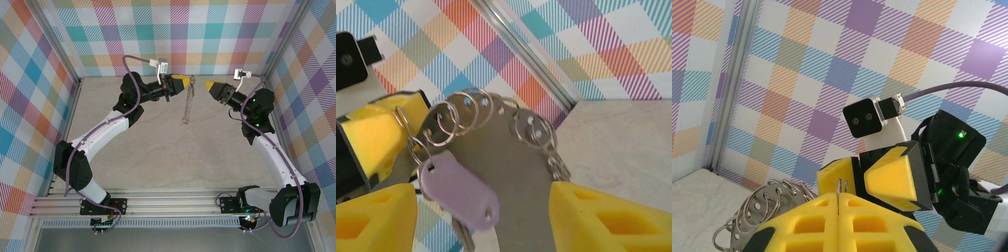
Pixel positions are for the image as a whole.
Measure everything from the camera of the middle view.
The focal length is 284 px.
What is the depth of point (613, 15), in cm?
59.4
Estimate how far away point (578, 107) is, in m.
0.907
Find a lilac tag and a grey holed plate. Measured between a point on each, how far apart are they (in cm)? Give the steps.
Lilac tag: at (459, 190), depth: about 13.7 cm
Grey holed plate: at (527, 182), depth: about 14.8 cm
Gap across the image: about 3.5 cm
Depth gap = 14.8 - 13.7 = 1.1 cm
Total distance = sqrt(gap across the image^2 + depth gap^2) = sqrt(3.5^2 + 1.1^2) = 3.7 cm
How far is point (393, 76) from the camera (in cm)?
79.8
